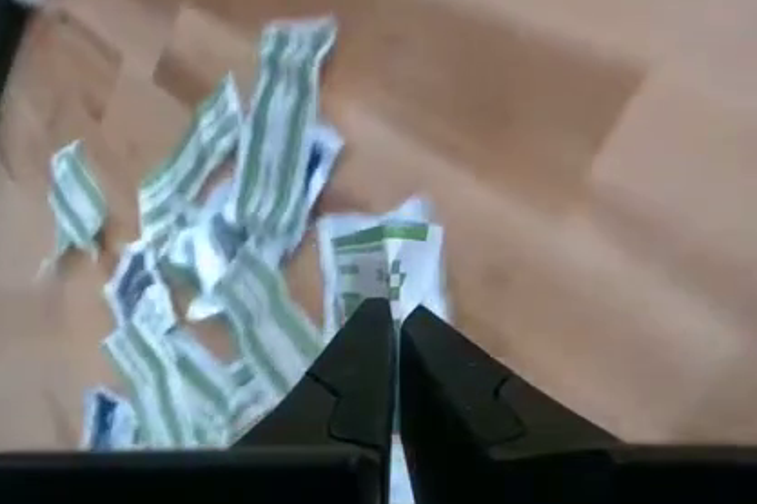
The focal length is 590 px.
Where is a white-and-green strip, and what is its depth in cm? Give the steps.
Location: (296, 46)
Opposite edges: (261, 235), (299, 21)
Span in pixels = √((299 - 261)² + (235 - 21)²) = 217 px
Physical span ≈ 8.8 cm
Depth = focal length · physical span / span in pixels = 590 · 8.8 / 217 = 23.9 cm
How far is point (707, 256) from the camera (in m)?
0.131
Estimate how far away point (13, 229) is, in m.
0.419
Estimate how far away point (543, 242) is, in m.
0.157
